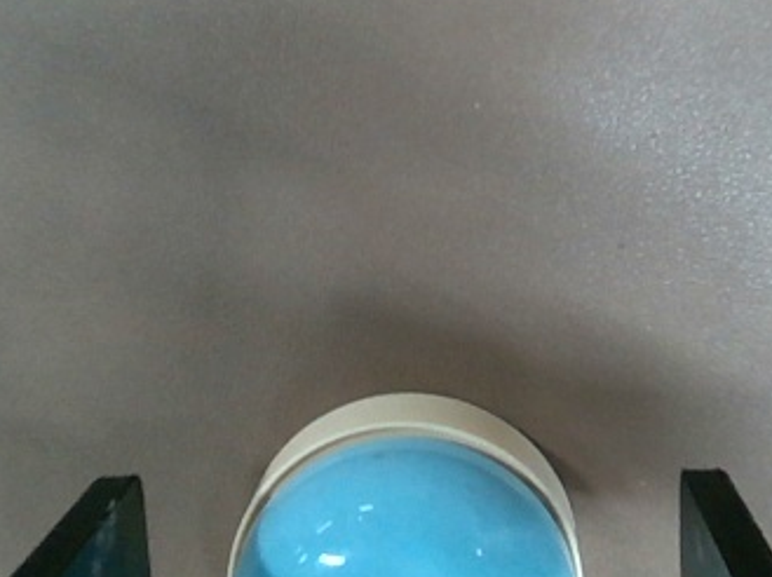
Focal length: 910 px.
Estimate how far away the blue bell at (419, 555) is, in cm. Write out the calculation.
True span ≈ 5.5 cm
Edge pixels: (231, 555), (578, 555)
Span in the image = 578 − 231 = 347 px
Depth = focal length × true span / span in the image = 910 × 5.5 / 347 = 14.4 cm
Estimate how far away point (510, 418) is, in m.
0.167
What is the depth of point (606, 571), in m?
0.168
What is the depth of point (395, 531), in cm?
13.3
